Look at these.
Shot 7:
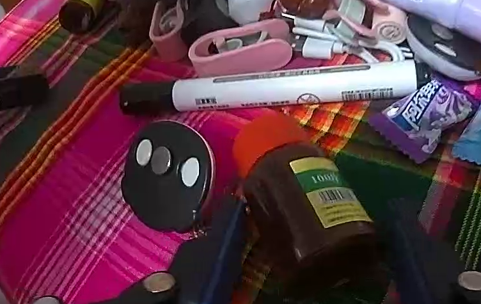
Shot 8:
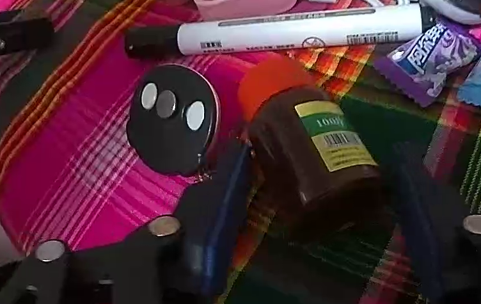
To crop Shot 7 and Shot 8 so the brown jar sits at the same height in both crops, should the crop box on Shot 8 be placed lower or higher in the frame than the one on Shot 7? Higher.
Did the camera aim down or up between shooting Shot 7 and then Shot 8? Down.
